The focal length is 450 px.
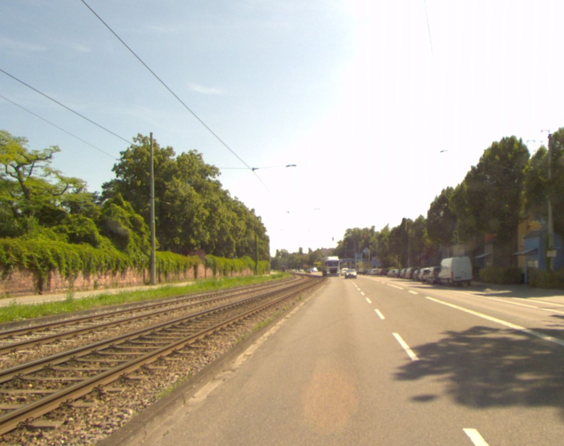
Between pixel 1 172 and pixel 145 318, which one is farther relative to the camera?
pixel 1 172

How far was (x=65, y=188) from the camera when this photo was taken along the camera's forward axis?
44.3 meters

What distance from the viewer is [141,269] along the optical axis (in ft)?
112

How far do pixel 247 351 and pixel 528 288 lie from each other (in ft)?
93.6

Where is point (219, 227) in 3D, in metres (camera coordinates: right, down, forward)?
(-8.48, 0.97, 66.75)

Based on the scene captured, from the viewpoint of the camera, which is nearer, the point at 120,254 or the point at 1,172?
the point at 120,254

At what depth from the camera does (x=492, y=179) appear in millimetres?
37805

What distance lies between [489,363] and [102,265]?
2563 centimetres

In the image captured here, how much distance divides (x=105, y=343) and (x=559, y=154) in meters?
29.7

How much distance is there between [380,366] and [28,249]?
19626 millimetres

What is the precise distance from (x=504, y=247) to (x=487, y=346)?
39868 mm

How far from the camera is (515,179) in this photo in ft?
122

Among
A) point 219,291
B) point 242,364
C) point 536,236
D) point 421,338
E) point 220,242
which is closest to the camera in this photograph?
point 242,364

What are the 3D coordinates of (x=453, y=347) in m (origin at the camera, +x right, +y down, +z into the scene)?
(3.46, 2.47, 8.31)

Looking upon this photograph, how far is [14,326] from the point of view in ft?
41.0

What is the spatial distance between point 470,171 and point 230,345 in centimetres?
3801

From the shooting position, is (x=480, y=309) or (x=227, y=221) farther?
(x=227, y=221)

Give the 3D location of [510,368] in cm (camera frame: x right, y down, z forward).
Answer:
(361, 226, 639)

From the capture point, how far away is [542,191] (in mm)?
29987

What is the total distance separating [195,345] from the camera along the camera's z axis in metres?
9.81

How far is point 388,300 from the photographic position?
20.6 metres

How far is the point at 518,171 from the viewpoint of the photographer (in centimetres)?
3741

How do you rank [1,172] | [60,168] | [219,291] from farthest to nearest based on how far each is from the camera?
[1,172] → [60,168] → [219,291]
